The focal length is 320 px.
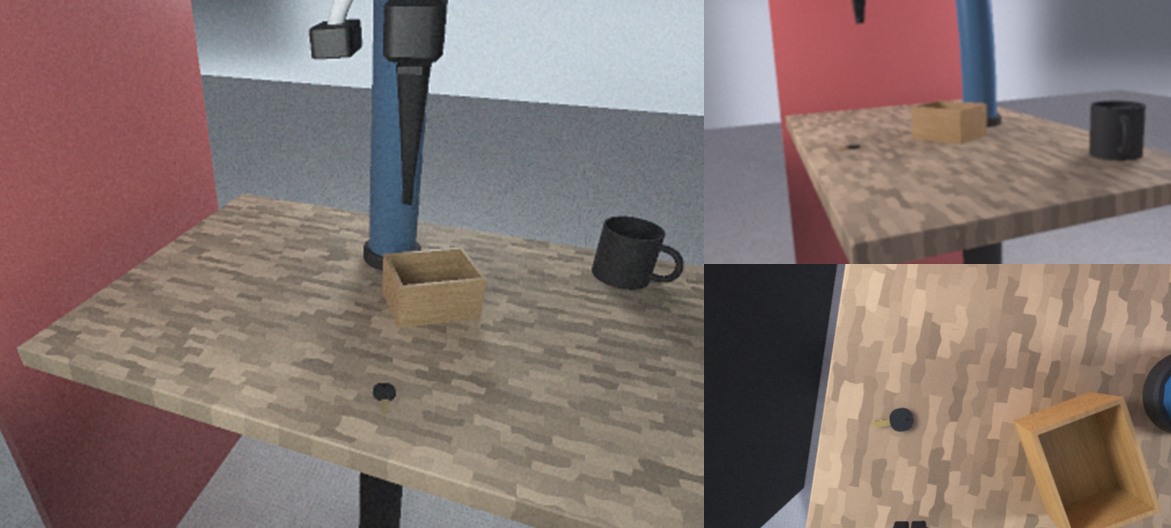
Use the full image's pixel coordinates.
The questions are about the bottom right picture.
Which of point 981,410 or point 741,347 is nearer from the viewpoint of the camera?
point 981,410

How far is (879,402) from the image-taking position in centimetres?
33.5

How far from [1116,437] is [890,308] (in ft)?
0.844

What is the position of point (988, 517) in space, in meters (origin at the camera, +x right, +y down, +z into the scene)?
(0.056, 0.133, 0.347)

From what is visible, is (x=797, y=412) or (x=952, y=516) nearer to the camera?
(x=952, y=516)

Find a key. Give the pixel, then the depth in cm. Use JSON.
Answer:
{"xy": [897, 420], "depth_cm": 33.3}

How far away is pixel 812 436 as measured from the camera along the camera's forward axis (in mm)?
1036

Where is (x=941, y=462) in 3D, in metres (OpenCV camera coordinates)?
(0.004, 0.071, 0.341)

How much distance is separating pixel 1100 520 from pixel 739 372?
2.011 ft

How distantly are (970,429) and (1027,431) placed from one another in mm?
68

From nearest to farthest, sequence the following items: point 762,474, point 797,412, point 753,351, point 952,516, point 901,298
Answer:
1. point 901,298
2. point 952,516
3. point 753,351
4. point 762,474
5. point 797,412

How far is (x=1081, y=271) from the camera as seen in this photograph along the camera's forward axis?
0.326 meters

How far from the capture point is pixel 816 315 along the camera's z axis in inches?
35.25

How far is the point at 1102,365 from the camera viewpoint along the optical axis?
1.098 ft

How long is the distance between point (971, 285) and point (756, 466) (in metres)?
0.645

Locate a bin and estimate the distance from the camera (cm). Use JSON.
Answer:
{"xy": [1088, 465], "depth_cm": 34.1}

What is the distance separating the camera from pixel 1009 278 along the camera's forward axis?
326 mm

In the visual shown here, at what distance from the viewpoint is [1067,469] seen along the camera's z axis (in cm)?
34.1

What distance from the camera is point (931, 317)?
1.076 feet
